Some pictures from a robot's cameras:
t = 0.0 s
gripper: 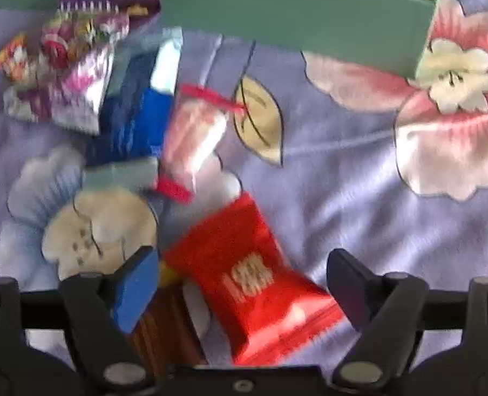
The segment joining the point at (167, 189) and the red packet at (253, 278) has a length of 0.070 meters.
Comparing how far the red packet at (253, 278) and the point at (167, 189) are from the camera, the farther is the point at (167, 189).
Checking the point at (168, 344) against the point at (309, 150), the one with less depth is the point at (168, 344).
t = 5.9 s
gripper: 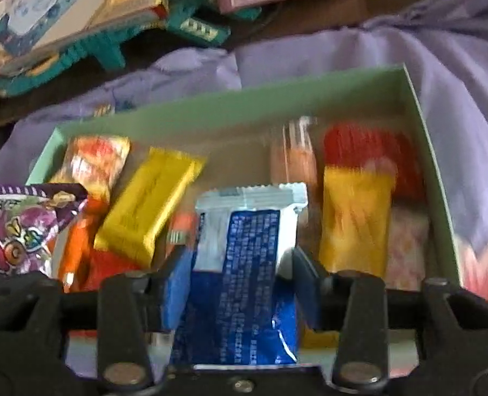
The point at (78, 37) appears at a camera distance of 0.507 meters.
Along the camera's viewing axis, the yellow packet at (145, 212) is 0.345 meters out.
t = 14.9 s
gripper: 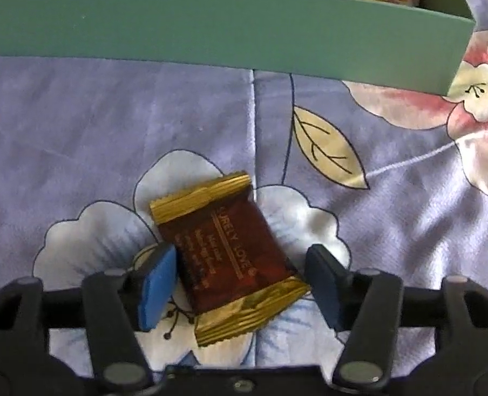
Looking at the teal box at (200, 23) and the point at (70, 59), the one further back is the point at (70, 59).
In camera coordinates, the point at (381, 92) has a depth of 0.224 meters.
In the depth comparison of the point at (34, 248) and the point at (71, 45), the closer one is the point at (34, 248).
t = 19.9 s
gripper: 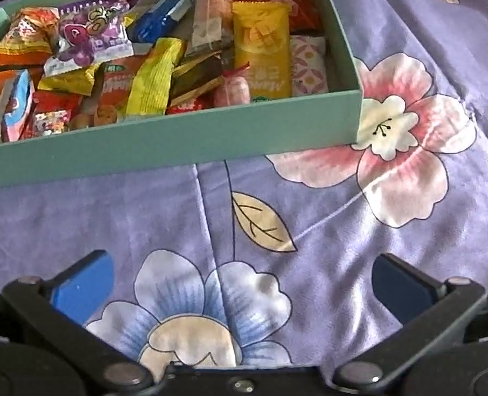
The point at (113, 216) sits 0.292 meters from the camera.
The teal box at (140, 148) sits 0.282 meters from the camera.
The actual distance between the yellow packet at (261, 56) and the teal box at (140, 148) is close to 0.123 meters.
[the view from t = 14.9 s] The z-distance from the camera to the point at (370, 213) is 0.180 meters.
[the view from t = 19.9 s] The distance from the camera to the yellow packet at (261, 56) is 0.311 meters.
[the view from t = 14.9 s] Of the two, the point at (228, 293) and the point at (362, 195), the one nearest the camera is the point at (228, 293).
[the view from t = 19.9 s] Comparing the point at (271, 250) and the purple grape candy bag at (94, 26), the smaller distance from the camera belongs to the point at (271, 250).
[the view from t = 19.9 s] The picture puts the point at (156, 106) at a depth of 0.292 meters.
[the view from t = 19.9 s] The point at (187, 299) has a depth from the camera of 0.256 meters.
